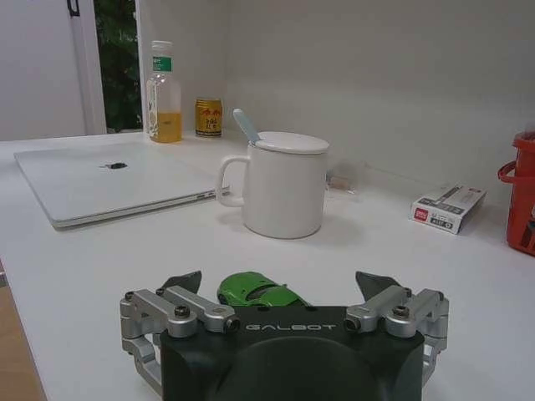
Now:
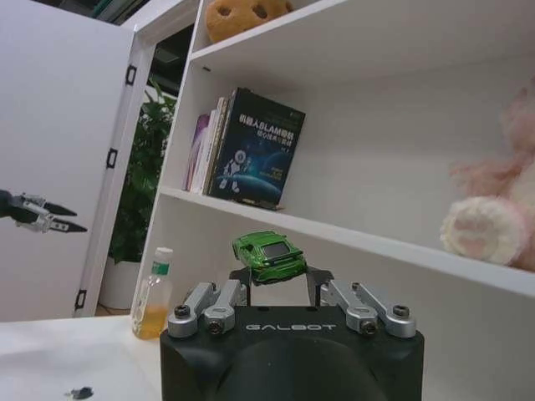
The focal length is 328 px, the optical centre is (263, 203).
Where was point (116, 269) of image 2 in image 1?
hidden
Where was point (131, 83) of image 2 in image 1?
out of view
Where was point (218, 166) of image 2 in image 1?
out of view
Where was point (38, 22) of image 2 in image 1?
out of view
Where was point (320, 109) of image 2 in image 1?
out of view
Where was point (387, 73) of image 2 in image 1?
out of view
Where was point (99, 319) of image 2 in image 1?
[113, 135]
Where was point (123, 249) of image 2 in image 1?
[120, 117]
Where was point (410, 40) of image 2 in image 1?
out of view
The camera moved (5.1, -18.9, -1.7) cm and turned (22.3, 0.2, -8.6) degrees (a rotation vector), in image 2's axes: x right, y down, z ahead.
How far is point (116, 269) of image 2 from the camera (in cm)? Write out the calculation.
Same point in image 1: hidden, so can't triangulate
Estimated depth ~ 260.1 cm
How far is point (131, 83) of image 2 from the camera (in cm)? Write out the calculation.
Same point in image 1: out of view, so can't triangulate
Estimated depth ~ 209.0 cm
